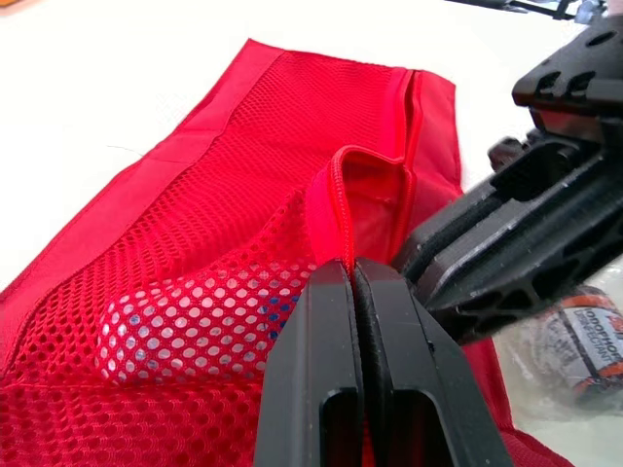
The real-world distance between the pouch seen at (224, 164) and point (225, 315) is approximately 12.9cm.
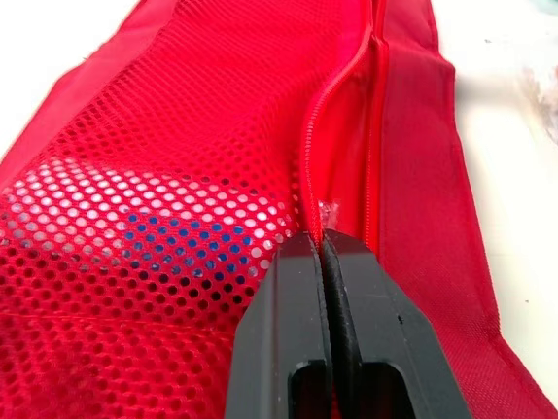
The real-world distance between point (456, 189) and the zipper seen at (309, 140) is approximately 6.1cm.
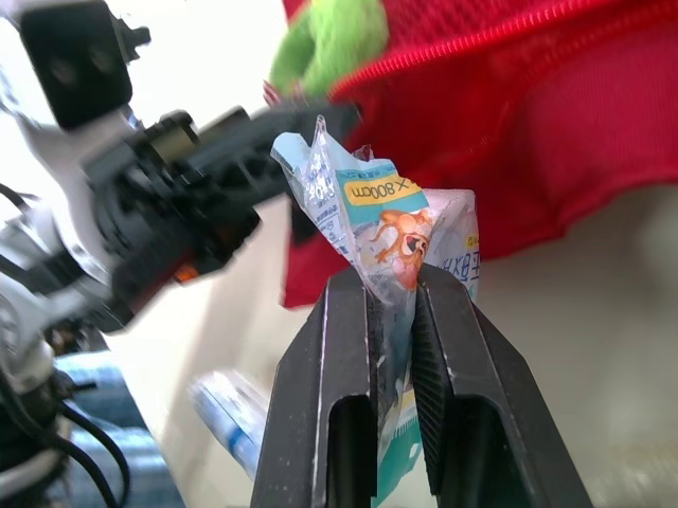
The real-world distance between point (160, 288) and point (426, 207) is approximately 10.0cm.
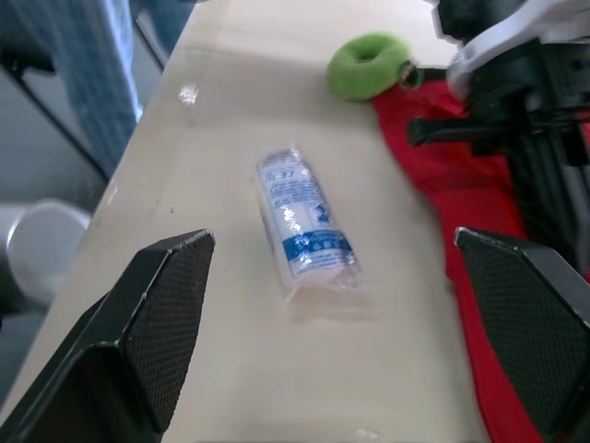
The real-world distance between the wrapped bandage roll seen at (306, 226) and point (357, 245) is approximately 2.9cm.
